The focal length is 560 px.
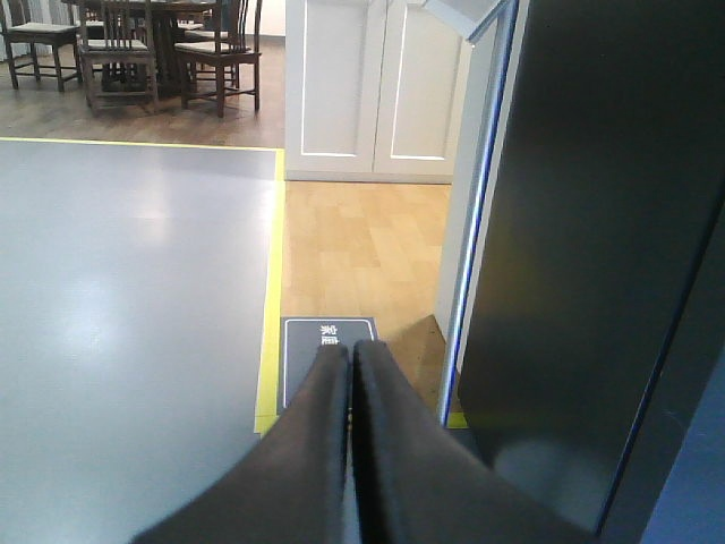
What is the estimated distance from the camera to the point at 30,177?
2872 mm

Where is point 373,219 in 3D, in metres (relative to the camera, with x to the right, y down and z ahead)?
(0.113, -0.146, 2.615)

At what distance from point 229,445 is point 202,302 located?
2.168ft

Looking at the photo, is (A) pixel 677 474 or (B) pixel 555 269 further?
(B) pixel 555 269

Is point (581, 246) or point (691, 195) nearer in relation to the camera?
point (691, 195)

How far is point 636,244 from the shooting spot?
693mm

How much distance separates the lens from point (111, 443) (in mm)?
1310

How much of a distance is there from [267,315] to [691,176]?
4.608 feet

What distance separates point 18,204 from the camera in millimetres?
2546

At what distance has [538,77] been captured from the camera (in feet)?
3.262

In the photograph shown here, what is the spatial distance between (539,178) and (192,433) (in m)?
0.975

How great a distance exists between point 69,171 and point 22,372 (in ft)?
5.695

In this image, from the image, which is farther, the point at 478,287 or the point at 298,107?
the point at 298,107

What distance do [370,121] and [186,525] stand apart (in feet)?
9.554

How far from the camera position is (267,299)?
6.269 ft

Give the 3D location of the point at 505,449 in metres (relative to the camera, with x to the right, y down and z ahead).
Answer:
(0.308, 0.390, 1.113)

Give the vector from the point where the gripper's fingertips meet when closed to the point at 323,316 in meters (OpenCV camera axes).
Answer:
(-0.083, 0.184, 1.702)

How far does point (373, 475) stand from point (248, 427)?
4.543 feet

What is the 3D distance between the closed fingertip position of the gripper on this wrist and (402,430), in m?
0.036

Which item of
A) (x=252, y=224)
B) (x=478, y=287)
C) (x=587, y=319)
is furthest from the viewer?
(x=252, y=224)

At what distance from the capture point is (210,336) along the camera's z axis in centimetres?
171.2

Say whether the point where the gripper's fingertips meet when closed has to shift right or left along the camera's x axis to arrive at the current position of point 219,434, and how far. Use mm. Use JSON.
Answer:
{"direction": "left", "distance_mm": 310}

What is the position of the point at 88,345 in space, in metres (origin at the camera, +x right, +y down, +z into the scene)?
(-0.750, 0.272, 1.637)

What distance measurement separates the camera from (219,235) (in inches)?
93.56

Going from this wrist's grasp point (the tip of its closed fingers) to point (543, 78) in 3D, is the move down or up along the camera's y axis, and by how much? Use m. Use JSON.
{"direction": "up", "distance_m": 0.327}

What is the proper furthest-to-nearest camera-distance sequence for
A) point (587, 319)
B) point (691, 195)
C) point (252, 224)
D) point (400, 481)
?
point (252, 224)
point (587, 319)
point (691, 195)
point (400, 481)

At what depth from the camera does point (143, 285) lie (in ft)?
6.415
